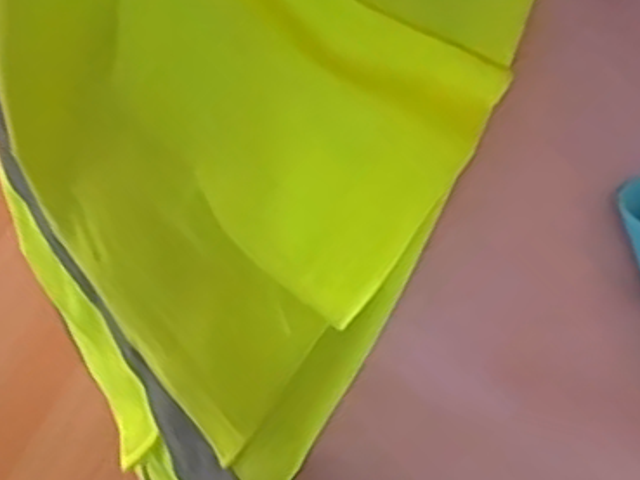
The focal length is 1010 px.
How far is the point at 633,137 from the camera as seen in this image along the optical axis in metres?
0.195

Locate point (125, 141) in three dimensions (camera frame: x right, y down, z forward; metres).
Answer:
(-0.041, -0.021, 0.208)

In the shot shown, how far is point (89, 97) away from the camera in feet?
0.677

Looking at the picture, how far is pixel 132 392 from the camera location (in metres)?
0.349

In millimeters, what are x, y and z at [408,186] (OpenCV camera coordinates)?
(15, -9, 173)

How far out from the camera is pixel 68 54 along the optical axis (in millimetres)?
202

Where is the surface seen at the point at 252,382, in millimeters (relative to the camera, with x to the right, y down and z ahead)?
(-15, 32, 226)

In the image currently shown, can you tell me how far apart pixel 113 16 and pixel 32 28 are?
24 mm

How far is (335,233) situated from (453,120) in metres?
0.028

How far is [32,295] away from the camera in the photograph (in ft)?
4.863

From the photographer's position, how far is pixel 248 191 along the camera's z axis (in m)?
0.181

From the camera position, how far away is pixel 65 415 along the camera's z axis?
142.3 centimetres

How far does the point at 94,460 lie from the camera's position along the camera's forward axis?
1380 mm

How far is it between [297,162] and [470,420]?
8.5cm

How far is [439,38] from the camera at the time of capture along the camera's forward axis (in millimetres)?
168
